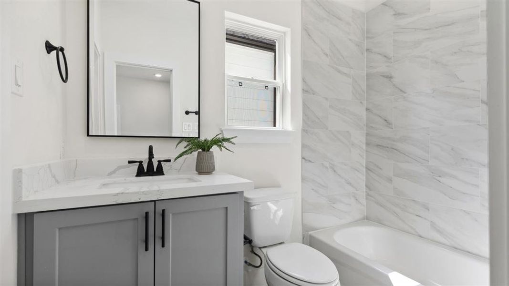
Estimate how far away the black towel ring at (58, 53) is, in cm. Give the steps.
Opposite edges: (45, 40), (68, 81)
True span ≈ 20.2 cm
Apparent span = √((68 - 45)² + (81 - 40)²) = 47 px
Focal length ≈ 250 px
Depth = focal length × true span / apparent span = 250 × 20.2 / 47 = 107.4 cm
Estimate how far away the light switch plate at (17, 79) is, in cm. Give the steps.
Opposite edges: (17, 59), (17, 95)
True span ≈ 12.1 cm
Apparent span = 95 - 59 = 36 px
Depth = focal length × true span / apparent span = 250 × 12.1 / 36 = 84.0 cm
